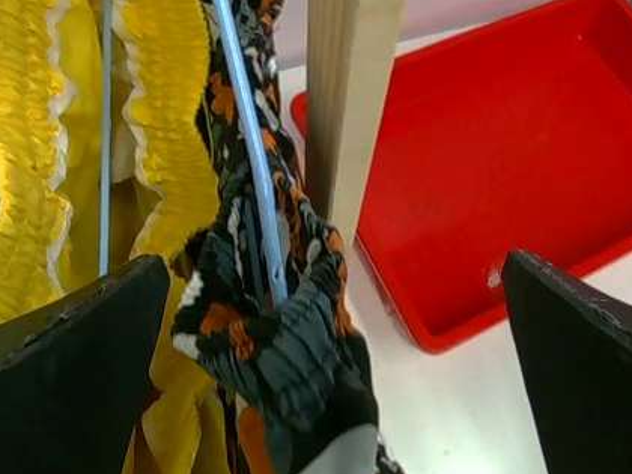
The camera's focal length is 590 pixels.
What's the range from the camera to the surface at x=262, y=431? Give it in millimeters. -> approximately 162 mm
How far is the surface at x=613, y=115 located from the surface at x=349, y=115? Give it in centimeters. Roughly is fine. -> approximately 61 cm
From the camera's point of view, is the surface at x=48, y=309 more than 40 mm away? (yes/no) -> yes
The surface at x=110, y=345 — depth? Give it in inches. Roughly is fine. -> approximately 5 in
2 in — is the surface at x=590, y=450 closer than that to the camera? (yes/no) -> no
